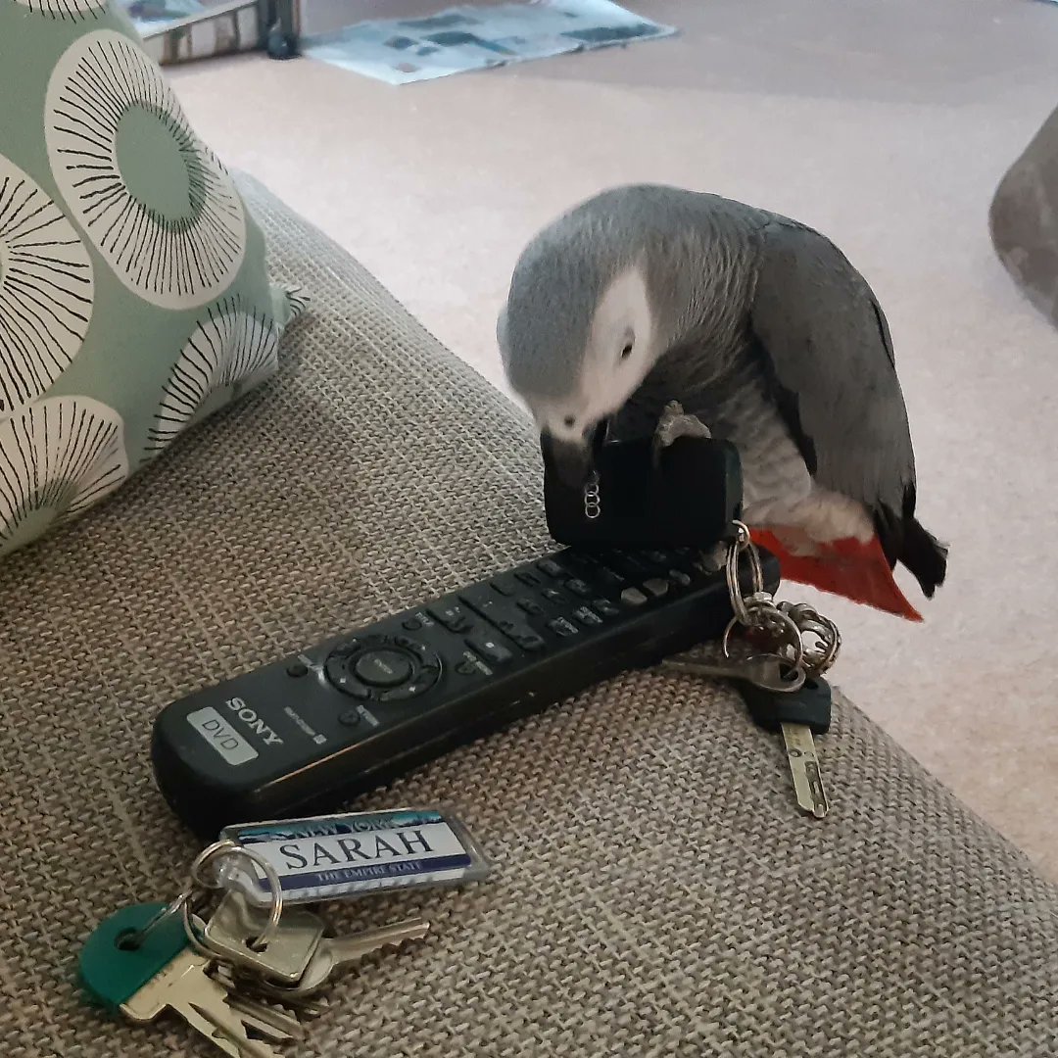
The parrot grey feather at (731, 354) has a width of 109 millimetres.
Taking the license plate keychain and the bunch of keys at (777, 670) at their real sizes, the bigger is the bunch of keys.
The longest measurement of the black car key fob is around 66 millimetres.
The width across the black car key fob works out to 37 millimetres.
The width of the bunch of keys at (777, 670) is 56 millimetres.
